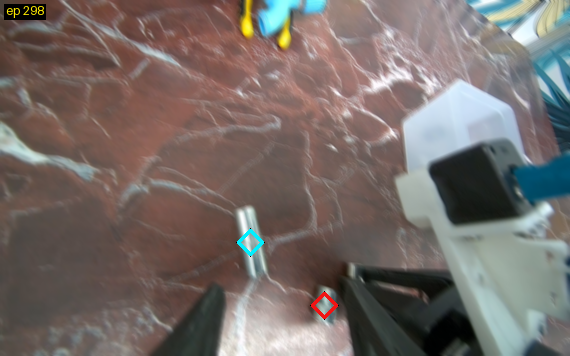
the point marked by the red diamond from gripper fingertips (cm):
8.8
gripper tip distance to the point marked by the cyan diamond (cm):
6.1
